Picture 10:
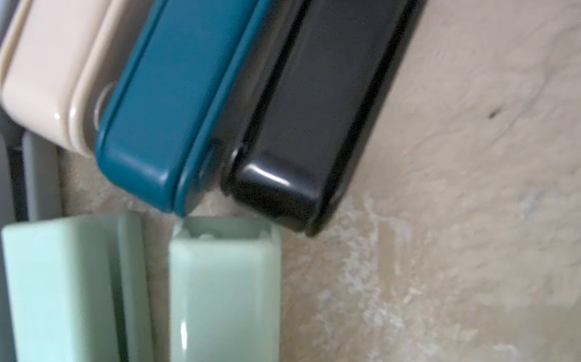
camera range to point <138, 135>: 8.1 centimeters
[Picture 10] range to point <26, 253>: 7.1 centimeters
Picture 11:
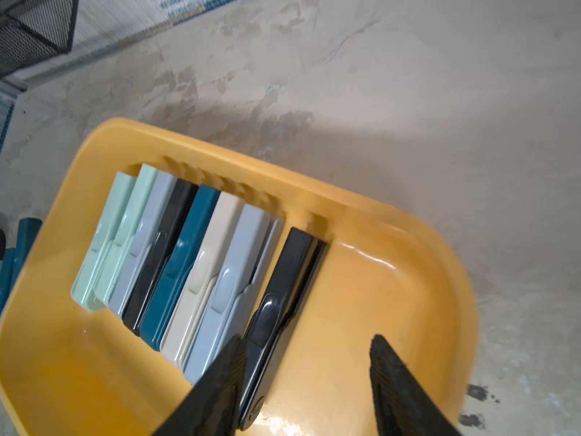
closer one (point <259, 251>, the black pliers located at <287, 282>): the black pliers located at <287, 282>
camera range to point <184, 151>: 21.2 centimeters
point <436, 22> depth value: 20.9 centimeters
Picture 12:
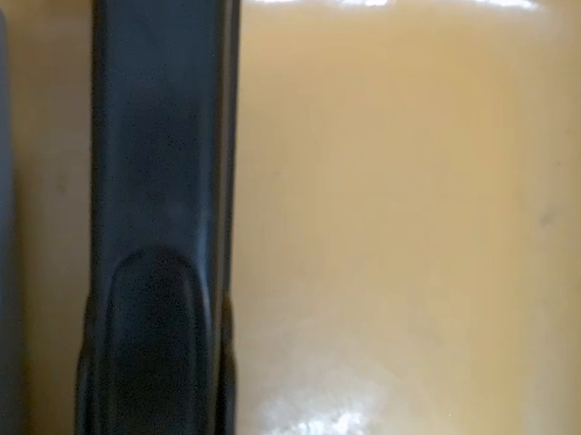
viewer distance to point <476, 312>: 11.2 centimeters
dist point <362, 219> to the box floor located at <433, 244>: 1.6 centimeters
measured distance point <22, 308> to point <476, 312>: 10.0 centimeters
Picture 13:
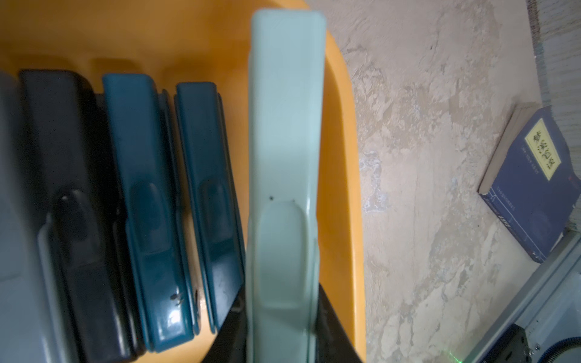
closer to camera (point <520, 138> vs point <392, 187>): point <392, 187>
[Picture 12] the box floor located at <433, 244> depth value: 10.8 centimeters
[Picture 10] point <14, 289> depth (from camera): 7.1 centimeters
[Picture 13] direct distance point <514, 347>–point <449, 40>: 38.9 centimeters
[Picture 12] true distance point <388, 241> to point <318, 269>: 1.6 centimeters
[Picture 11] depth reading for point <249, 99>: 28.1 centimeters
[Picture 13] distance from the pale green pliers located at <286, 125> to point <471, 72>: 27.3 centimeters
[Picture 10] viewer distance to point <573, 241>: 11.8 centimeters
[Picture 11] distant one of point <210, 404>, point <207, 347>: point <207, 347>
